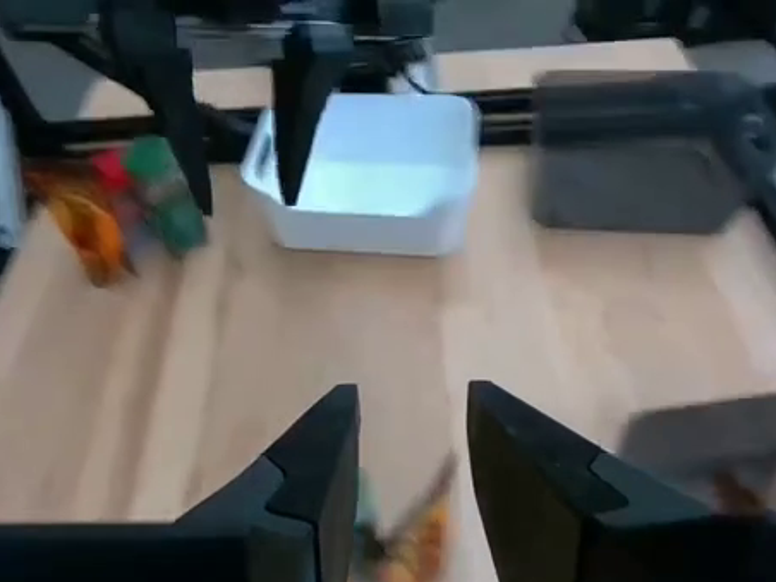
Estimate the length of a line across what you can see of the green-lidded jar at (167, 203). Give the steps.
Actual span ~ 11.0 cm
Opposite edges: (137, 139), (189, 249)
Span in pixels = sqrt((189 - 137)**2 + (249 - 139)**2) = 122 px
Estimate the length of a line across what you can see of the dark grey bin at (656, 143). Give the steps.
Actual span ~ 14.9 cm
Opposite edges: (657, 72), (657, 232)
Span in pixels = 232 - 72 = 160 px
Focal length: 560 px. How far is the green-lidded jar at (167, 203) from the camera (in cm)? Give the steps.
Depth = focal length * actual span / span in pixels = 560 * 11.0 / 122 = 50.5 cm
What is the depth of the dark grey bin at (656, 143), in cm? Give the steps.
Depth = focal length * actual span / span in pixels = 560 * 14.9 / 160 = 52.1 cm
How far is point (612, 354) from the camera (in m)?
0.441
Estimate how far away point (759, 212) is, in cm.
50.8
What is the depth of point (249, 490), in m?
0.065
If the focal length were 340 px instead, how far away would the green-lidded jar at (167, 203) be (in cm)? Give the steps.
Depth = focal length * actual span / span in pixels = 340 * 11.0 / 122 = 30.7 cm
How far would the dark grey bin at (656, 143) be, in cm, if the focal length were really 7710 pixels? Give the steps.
Depth = focal length * actual span / span in pixels = 7710 * 14.9 / 160 = 718.0 cm
